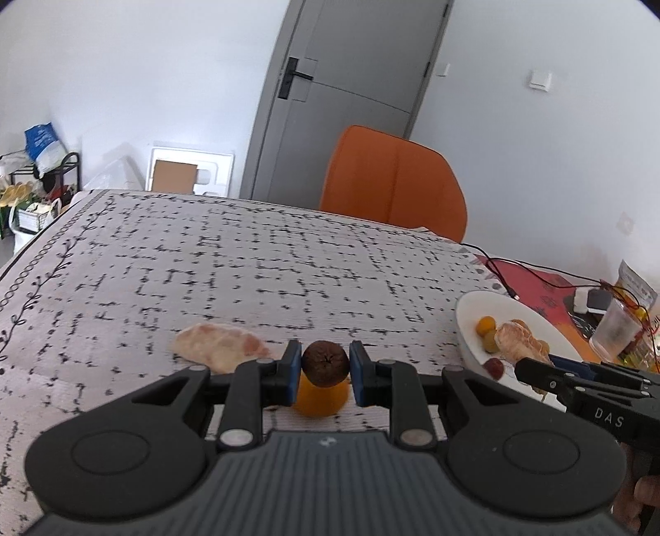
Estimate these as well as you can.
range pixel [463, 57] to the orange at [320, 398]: 67.3in
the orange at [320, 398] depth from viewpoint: 7.0in
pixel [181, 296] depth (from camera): 9.5in
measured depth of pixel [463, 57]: 46.2in
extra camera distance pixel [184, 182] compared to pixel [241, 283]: 45.4in
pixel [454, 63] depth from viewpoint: 49.0in
